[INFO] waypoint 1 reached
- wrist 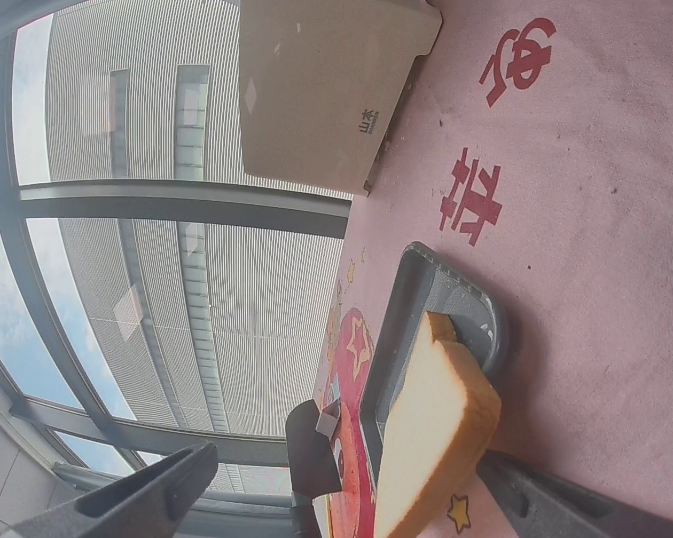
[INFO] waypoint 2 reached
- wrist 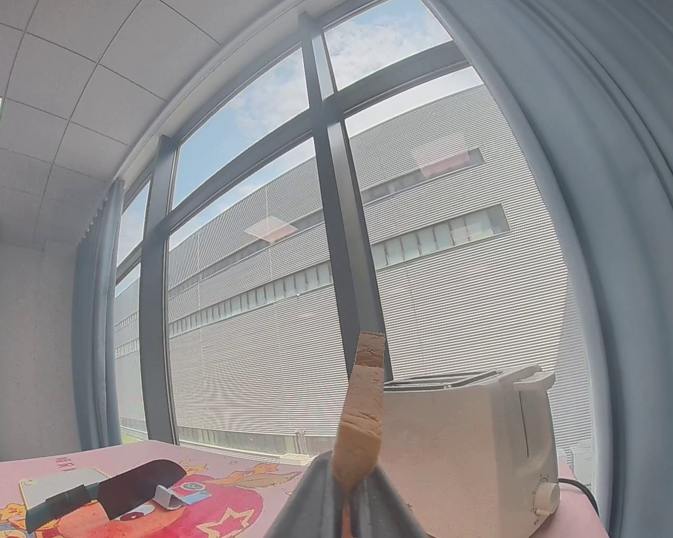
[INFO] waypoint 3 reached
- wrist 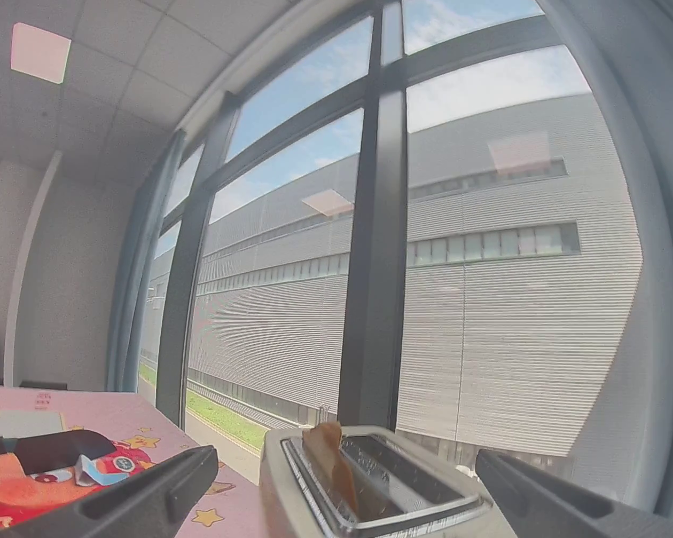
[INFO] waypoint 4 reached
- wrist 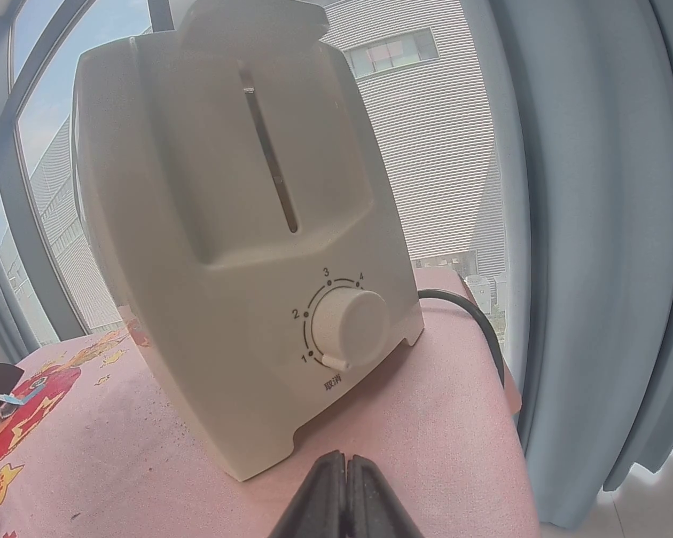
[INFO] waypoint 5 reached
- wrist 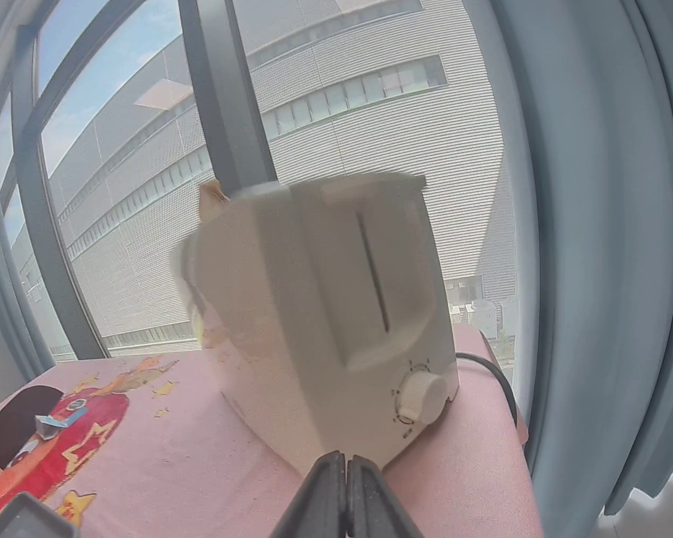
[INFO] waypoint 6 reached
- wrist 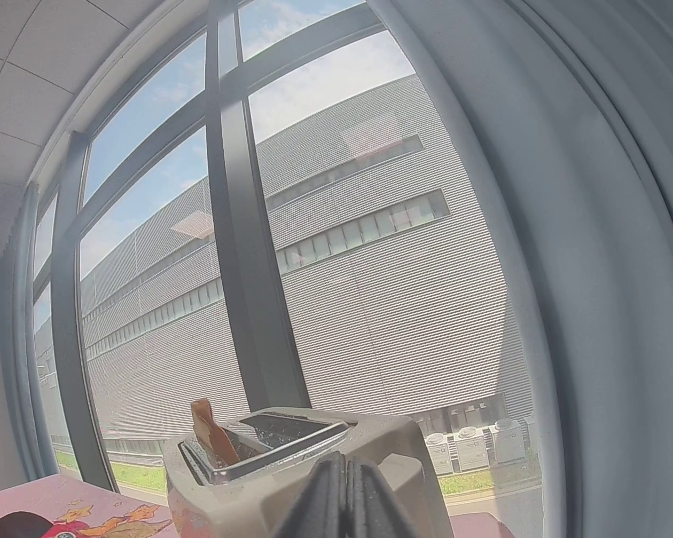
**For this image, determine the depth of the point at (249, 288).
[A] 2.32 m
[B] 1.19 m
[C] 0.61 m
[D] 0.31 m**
[C]

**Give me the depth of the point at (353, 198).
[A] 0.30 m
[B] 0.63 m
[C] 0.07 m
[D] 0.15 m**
[B]

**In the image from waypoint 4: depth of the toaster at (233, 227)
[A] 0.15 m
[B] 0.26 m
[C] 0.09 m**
[C]

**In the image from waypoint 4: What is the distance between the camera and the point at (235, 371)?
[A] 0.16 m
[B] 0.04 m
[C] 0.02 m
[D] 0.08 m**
[D]

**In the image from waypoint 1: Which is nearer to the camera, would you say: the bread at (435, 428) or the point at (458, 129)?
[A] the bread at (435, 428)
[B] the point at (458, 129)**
[A]

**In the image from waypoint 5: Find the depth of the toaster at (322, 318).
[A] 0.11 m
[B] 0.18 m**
[A]

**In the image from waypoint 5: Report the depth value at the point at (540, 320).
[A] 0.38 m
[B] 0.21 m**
[A]

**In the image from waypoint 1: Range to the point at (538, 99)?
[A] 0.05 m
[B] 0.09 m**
[B]

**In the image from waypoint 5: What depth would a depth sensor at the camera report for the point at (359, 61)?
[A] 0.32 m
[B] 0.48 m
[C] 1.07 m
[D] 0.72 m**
[B]

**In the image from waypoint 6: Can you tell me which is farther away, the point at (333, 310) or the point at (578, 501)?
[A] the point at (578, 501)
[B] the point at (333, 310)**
[B]

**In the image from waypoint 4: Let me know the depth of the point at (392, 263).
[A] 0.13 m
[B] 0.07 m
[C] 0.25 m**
[A]

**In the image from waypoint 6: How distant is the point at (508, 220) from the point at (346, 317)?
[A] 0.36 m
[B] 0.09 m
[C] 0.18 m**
[A]

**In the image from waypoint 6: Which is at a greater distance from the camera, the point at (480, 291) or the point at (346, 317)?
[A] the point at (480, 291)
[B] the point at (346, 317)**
[B]

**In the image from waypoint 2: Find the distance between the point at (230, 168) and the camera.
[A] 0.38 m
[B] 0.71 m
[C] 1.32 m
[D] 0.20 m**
[C]

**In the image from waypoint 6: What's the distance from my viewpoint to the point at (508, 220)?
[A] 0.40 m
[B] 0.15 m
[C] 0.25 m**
[A]

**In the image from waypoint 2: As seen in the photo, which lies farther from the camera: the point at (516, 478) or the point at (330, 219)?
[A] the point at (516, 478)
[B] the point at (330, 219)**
[B]

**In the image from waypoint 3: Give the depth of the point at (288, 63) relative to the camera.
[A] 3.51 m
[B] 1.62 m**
[B]

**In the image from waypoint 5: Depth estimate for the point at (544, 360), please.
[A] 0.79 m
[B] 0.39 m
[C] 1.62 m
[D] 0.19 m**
[B]

